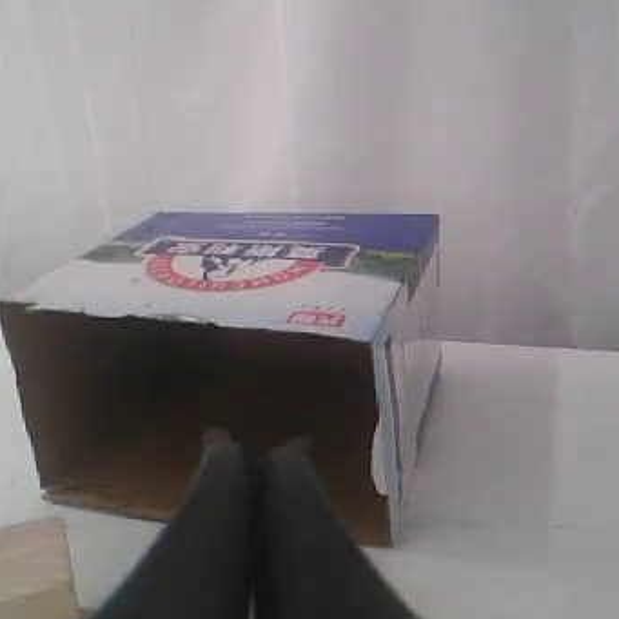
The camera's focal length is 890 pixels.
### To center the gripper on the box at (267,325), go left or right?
right

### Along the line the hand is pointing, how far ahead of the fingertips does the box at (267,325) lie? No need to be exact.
about 0.35 meters

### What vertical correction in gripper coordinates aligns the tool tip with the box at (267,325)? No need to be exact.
down 0.13 meters

